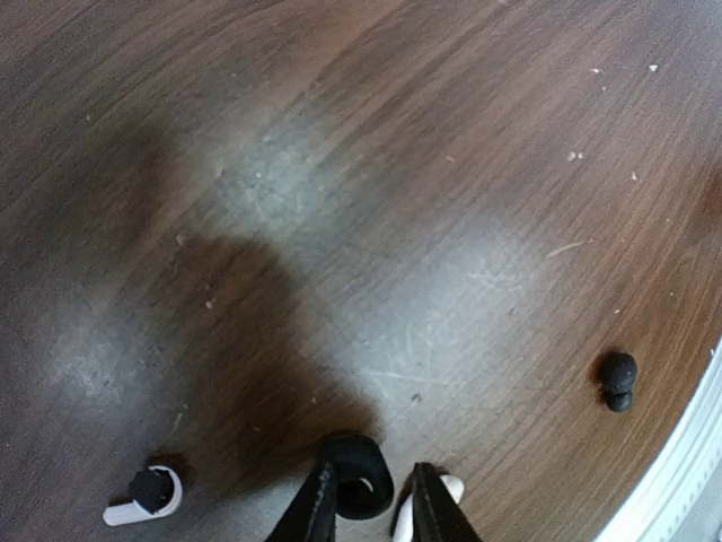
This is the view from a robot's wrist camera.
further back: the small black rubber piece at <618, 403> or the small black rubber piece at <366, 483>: The small black rubber piece at <618, 403>.
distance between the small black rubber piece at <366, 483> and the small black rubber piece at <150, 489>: 6 centimeters.
